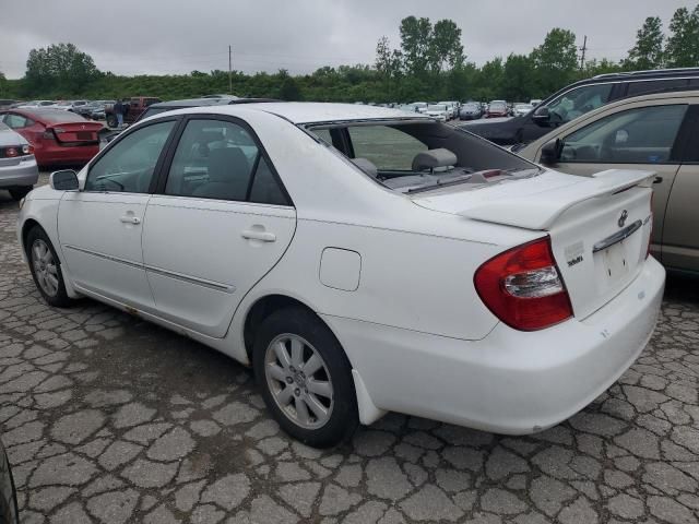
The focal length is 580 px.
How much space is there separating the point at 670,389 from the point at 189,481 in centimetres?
253

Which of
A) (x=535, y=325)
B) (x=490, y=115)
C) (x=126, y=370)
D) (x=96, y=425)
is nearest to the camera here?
(x=535, y=325)

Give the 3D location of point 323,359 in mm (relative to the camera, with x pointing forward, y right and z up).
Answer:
(2447, -108, -410)

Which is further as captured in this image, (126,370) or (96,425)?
(126,370)

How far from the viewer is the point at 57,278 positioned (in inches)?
173

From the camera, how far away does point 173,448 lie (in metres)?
2.71

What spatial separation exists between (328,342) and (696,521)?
155 centimetres

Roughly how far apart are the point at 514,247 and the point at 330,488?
1.26 meters

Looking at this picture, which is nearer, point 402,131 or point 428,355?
point 428,355

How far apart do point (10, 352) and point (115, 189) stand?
129 centimetres

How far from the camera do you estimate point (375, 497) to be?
2.36 metres

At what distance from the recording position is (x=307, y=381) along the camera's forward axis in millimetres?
2586

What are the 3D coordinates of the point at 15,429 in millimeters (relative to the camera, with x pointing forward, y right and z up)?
(2900, -1660, -834)

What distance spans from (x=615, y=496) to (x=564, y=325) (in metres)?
0.79

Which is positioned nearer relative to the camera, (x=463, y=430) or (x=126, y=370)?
(x=463, y=430)

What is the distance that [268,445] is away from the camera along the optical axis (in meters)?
2.72

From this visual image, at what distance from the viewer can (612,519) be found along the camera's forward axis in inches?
86.9

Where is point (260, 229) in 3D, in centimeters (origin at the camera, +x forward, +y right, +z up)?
(263, -40, 15)

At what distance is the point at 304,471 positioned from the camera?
2533 mm

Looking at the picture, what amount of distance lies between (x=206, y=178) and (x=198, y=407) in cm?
121

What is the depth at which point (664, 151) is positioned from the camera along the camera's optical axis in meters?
4.32

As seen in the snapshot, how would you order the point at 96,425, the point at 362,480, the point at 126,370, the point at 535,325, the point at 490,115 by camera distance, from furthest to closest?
1. the point at 490,115
2. the point at 126,370
3. the point at 96,425
4. the point at 362,480
5. the point at 535,325

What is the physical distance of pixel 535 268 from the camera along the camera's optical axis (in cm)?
203
